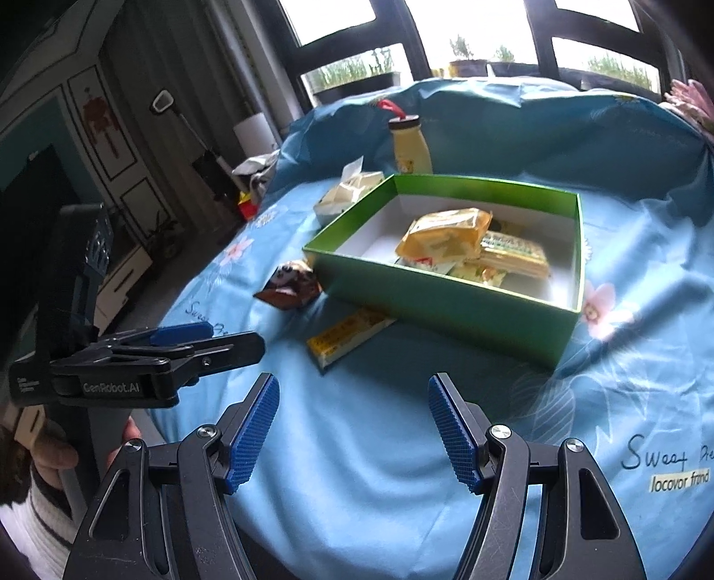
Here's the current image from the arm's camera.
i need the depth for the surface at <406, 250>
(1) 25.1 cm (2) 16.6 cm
1
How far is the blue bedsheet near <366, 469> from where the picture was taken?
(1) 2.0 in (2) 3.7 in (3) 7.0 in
3
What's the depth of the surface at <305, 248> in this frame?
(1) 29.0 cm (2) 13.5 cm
1
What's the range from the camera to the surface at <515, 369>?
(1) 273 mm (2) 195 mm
2
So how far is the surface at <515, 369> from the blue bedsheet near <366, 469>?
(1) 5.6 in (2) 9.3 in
1
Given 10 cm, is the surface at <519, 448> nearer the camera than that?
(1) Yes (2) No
1
